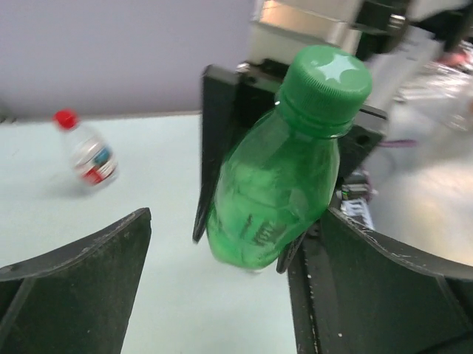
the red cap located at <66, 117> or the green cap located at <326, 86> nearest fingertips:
the green cap
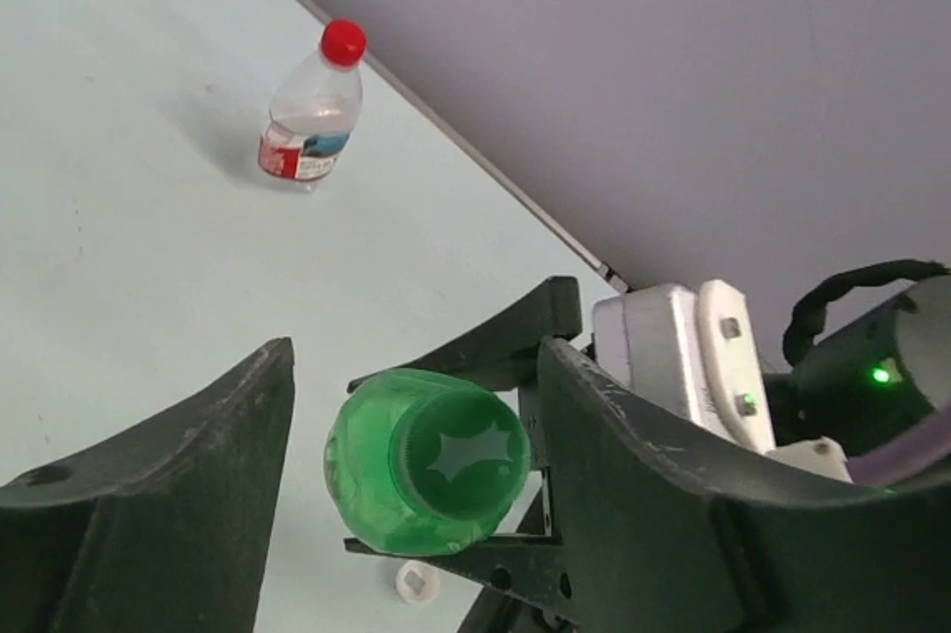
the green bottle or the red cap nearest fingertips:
the green bottle
